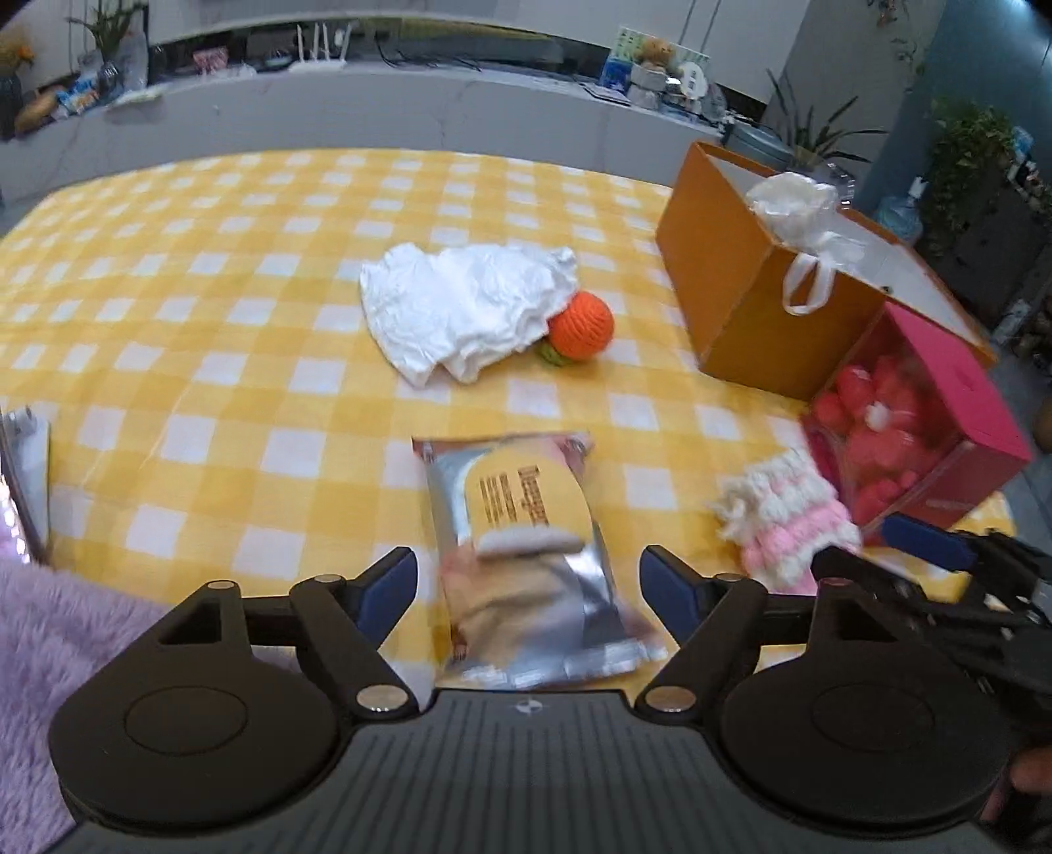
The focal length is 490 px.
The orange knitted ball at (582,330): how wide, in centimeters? about 4.2 centimeters
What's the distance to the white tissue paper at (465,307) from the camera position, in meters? about 0.290 meters
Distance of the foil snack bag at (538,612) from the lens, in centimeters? about 17.9 centimeters
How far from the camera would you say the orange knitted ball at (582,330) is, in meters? about 0.292 meters
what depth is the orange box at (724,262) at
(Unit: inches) about 12.4 inches
